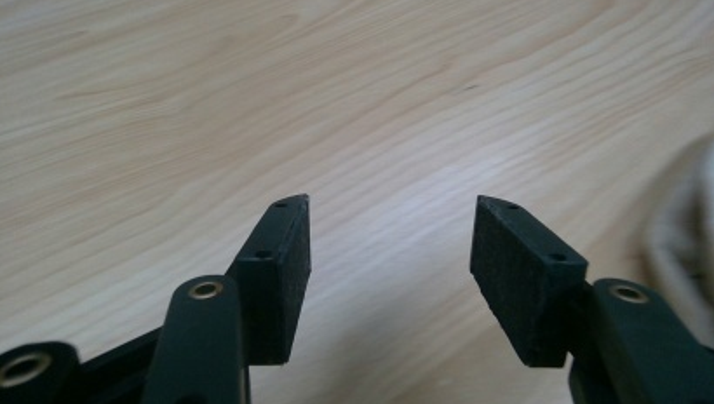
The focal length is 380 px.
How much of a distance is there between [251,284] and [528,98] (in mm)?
179

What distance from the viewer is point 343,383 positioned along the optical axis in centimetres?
12.4

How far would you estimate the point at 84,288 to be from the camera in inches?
5.65

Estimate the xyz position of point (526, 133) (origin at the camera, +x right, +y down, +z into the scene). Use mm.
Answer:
(82, -33, 183)

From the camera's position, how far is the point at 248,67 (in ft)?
0.701

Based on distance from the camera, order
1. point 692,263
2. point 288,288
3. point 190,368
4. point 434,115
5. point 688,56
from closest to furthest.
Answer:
point 190,368, point 288,288, point 692,263, point 434,115, point 688,56

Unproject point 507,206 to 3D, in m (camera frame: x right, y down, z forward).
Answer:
(0.038, 0.001, 0.094)

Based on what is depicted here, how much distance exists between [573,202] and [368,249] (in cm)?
9.0

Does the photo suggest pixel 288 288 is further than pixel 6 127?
No

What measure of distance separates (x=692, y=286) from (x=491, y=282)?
0.338 ft

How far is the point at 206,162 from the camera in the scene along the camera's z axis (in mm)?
176

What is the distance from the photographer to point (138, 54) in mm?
222

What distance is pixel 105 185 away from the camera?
0.170 m

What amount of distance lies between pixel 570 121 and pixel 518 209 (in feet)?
0.405

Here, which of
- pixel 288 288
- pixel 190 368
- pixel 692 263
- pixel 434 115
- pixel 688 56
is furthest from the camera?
pixel 688 56

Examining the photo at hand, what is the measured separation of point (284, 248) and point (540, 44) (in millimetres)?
214

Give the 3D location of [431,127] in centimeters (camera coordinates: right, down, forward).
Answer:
(3.6, -3.6, 18.6)

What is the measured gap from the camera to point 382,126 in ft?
0.613

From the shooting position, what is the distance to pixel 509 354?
0.128m

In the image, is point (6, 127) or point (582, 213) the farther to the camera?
point (6, 127)

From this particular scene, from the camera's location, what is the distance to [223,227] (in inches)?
6.19

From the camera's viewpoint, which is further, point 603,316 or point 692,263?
point 692,263

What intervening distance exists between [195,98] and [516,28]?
0.629 feet
